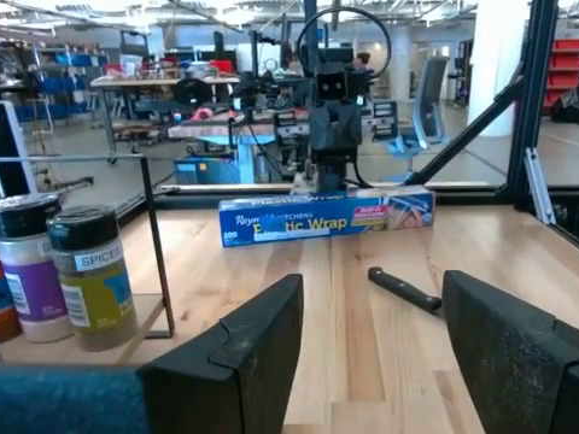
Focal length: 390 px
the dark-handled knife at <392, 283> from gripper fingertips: 14.0 inches
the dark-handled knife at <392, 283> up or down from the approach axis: down
